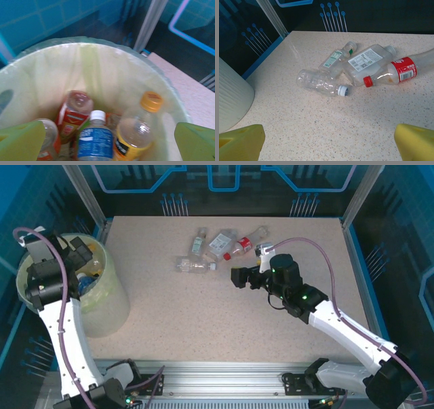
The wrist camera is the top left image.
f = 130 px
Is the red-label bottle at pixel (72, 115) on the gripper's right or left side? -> Hmm, left.
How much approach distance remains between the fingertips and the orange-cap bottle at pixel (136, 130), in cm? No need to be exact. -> It's 8 centimeters.
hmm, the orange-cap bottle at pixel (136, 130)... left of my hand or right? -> From what I can see, right.
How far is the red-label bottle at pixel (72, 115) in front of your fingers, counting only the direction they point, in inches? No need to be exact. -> Roughly 6 inches ahead of the tips.
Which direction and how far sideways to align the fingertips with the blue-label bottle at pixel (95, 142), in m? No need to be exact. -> Approximately 0.02 meters to the left.
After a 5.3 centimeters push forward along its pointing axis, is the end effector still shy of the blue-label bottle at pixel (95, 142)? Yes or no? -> yes
